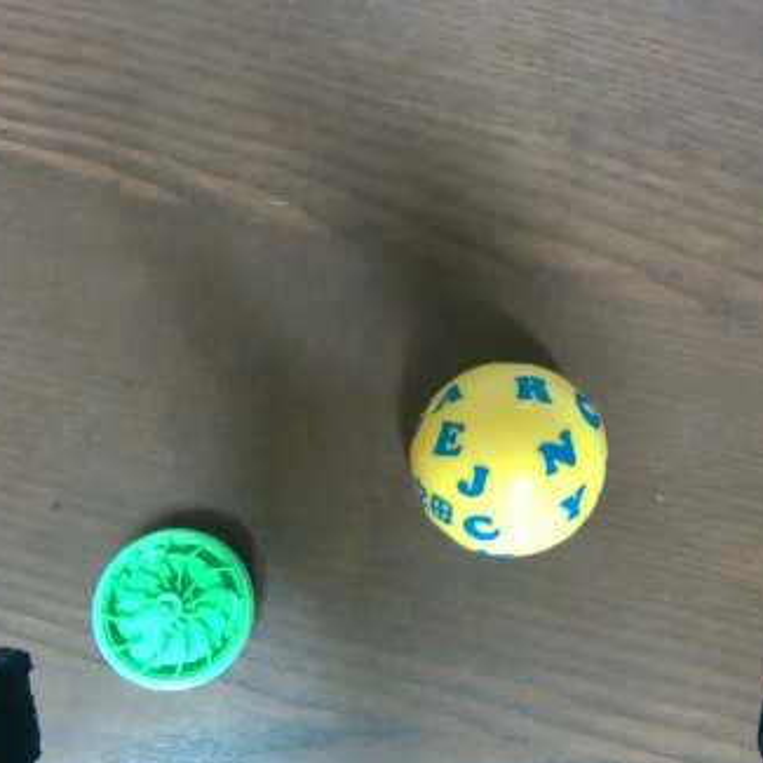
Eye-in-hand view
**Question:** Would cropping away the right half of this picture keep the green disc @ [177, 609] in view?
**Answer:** yes

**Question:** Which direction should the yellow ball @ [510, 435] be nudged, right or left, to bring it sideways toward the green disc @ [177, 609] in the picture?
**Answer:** left

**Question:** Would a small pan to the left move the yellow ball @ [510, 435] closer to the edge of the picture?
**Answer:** yes

